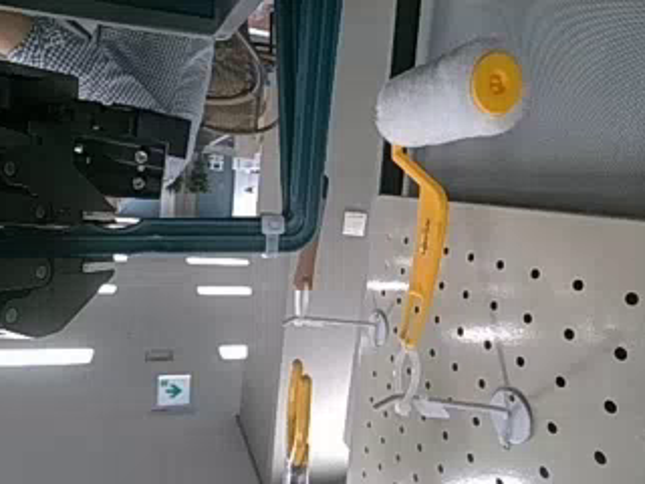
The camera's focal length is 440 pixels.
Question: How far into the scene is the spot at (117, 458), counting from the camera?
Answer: 2.41 m.

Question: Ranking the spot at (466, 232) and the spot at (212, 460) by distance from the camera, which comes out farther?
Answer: The spot at (212, 460) is further away.

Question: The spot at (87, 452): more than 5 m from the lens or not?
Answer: No

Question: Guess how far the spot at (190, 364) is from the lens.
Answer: Around 2.80 m.

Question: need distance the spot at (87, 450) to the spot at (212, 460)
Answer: They're about 0.71 m apart.

